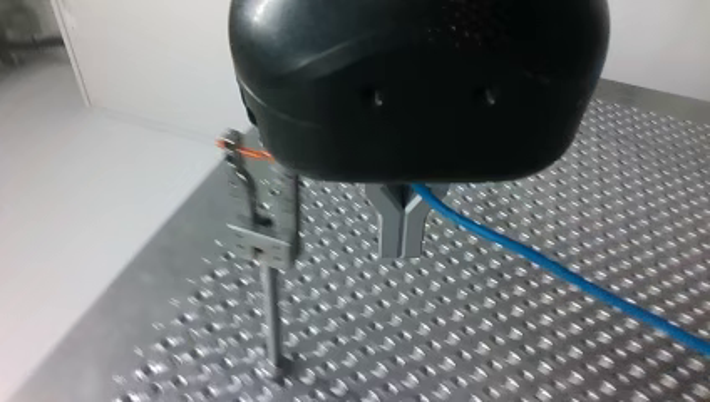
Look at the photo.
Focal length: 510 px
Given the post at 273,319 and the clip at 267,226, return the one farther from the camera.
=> Farther: the post
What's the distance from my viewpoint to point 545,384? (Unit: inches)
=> It's about 12.8in away.
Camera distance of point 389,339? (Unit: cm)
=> The camera is 34.1cm from point 389,339.
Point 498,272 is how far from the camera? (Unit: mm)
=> 393mm from the camera.
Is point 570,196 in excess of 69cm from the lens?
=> No
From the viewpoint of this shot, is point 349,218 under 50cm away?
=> Yes
